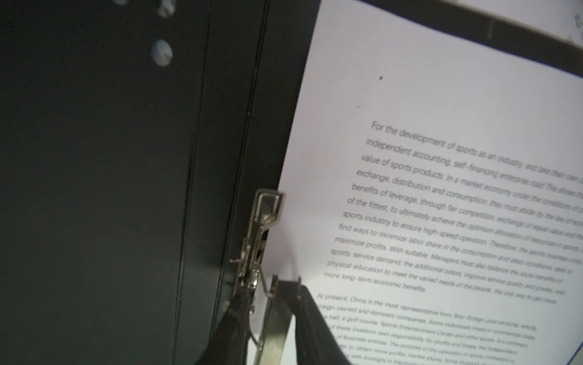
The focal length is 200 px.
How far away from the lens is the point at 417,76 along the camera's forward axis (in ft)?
0.266

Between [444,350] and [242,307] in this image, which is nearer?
[242,307]

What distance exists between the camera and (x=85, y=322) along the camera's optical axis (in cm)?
10.7

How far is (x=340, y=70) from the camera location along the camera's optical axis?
0.080 m

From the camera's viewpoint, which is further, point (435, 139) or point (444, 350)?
point (444, 350)

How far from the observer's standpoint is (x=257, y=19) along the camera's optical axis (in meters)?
0.074

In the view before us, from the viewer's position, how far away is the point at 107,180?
0.289 ft

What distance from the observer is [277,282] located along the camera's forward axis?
0.098 metres

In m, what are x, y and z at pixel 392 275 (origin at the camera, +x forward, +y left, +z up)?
(0.105, -0.062, -0.046)

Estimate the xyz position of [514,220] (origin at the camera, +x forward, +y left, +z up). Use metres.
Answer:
(0.100, -0.118, -0.018)

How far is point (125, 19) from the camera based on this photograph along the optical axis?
0.073 metres

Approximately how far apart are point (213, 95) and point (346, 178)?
0.065m

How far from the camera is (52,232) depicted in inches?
3.67

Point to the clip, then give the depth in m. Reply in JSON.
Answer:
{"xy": [266, 217], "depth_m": 0.093}

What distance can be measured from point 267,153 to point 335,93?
0.117 feet

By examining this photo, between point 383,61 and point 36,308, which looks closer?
point 383,61

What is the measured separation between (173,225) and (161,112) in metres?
0.047

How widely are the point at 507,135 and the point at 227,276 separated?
0.141 metres
